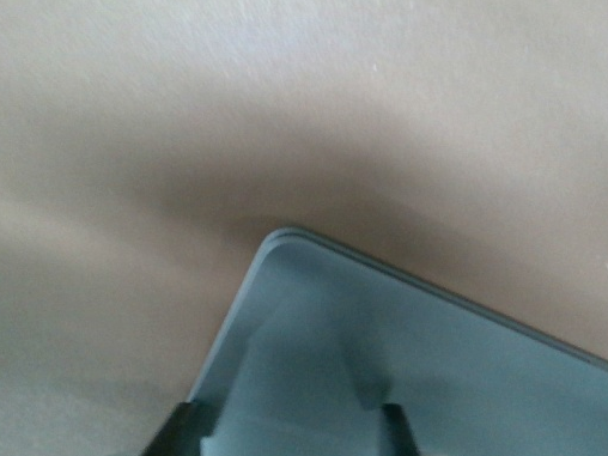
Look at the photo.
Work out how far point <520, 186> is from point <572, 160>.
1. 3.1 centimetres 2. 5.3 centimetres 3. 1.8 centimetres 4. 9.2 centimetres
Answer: 3
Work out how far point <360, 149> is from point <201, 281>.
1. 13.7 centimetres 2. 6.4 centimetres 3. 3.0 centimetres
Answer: 2
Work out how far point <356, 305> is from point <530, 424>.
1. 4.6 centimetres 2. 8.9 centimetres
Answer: 2
